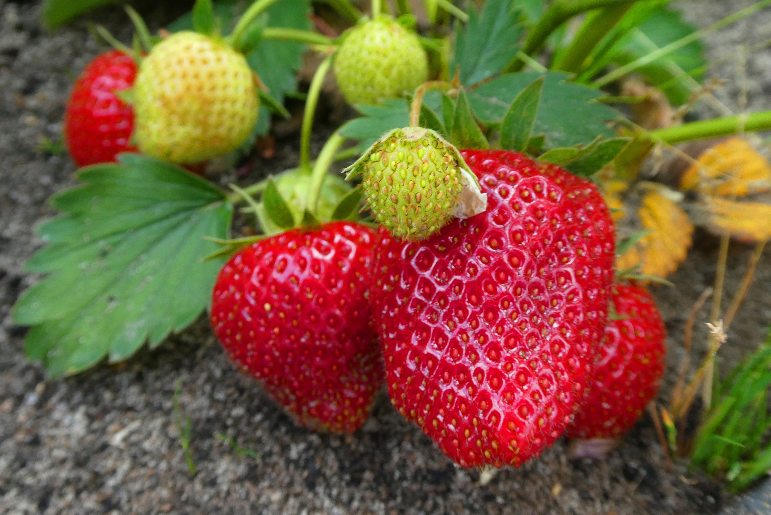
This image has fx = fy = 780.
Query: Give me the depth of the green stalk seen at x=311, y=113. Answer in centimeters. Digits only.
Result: 15.3
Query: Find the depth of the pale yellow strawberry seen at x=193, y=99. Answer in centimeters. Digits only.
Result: 14.7
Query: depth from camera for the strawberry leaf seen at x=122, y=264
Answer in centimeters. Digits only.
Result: 16.1
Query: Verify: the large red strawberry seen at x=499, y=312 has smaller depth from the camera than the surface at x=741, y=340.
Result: Yes.
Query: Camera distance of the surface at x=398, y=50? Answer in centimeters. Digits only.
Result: 14.3
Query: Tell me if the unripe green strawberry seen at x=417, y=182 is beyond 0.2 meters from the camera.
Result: No.
